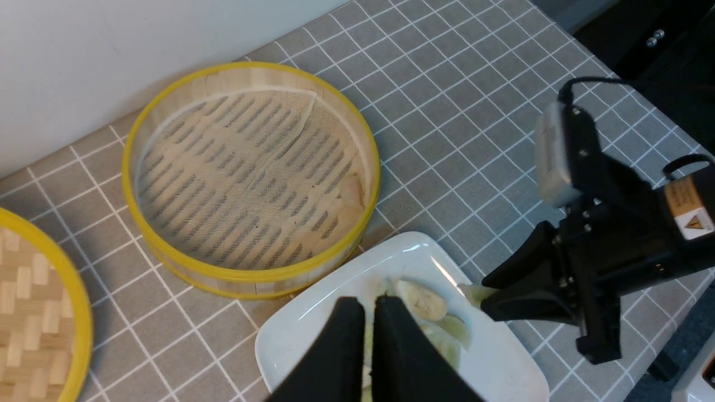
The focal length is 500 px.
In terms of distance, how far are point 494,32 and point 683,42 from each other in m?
0.34

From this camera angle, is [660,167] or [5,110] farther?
[660,167]

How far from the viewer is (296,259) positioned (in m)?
0.53

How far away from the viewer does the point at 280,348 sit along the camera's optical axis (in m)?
0.49

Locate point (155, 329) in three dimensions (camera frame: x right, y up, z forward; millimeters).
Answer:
(-202, -120, 501)

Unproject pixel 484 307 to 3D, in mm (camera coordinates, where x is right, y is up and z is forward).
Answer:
(95, -77, 389)

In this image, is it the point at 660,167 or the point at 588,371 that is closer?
the point at 588,371

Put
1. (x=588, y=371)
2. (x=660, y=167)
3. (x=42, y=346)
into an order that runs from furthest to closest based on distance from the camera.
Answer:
(x=660, y=167) > (x=588, y=371) > (x=42, y=346)

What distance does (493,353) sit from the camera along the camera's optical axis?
53.0 cm

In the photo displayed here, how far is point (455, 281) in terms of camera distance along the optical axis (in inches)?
21.99

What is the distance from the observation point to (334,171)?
58.4cm

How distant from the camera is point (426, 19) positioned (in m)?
0.77

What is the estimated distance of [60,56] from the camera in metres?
0.49

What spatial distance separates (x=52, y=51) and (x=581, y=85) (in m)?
0.67

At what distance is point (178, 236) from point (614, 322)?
0.40 metres

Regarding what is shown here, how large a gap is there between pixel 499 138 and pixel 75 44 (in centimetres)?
50.5

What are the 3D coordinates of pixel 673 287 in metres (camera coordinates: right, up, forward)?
(0.375, -0.096, 0.607)

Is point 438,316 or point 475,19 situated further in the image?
point 475,19

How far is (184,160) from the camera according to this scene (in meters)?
0.56

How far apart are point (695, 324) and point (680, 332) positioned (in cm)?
2.5

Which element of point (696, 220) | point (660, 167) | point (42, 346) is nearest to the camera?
point (696, 220)

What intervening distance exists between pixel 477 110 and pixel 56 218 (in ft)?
1.74

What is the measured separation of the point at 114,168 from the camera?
1.883ft
